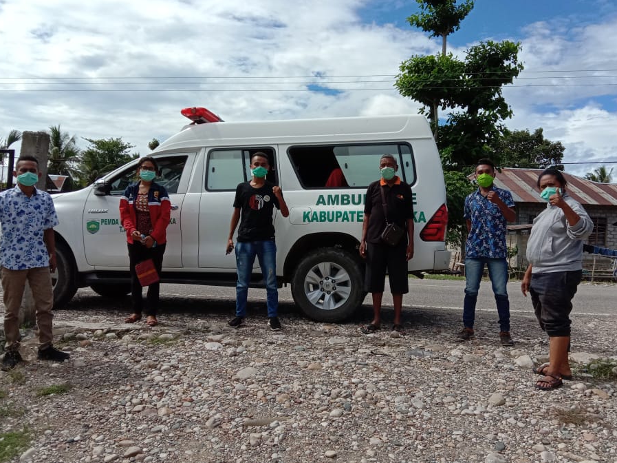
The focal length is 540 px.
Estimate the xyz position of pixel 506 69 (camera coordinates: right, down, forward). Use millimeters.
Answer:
(5718, -4656, 15497)

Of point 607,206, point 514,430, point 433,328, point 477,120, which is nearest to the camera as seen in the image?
point 514,430

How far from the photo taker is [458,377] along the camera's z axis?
422 cm

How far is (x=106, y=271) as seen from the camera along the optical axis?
21.2ft

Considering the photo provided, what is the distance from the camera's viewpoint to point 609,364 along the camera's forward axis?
169 inches

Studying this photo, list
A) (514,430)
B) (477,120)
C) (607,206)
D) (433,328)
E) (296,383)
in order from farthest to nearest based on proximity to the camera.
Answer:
(607,206), (477,120), (433,328), (296,383), (514,430)

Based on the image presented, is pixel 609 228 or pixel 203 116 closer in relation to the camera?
pixel 203 116

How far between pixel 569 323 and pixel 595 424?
30.5 inches

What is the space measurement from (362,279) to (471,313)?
1.15m

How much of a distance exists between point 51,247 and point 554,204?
4.10 meters

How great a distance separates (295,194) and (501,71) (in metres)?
11.9

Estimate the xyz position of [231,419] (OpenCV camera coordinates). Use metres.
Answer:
(-0.50, 1.22, 3.57)

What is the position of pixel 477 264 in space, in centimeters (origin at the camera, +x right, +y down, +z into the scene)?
(162, 31, 518)

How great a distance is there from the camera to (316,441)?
328 cm

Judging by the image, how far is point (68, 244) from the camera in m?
6.34

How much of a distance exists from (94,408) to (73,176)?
116 ft

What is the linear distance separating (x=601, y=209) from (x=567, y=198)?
28126 millimetres

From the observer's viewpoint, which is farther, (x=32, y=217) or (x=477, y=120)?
(x=477, y=120)

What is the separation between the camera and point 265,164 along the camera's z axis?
5517 millimetres

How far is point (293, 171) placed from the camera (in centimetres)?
597

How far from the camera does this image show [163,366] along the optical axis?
14.5 ft

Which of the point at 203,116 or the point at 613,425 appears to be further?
the point at 203,116

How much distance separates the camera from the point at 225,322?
6079mm
